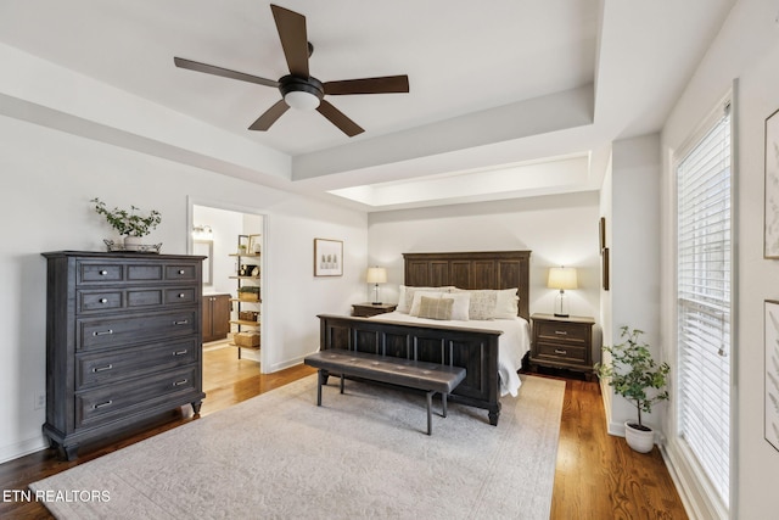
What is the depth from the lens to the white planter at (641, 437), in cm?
247.7
